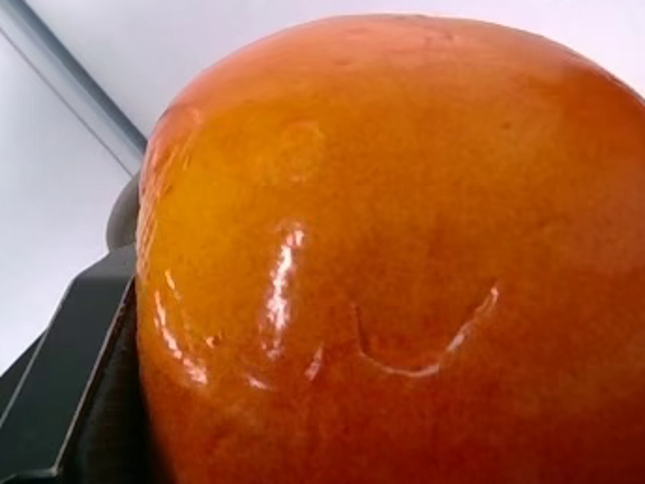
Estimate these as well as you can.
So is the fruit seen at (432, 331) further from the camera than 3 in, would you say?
no
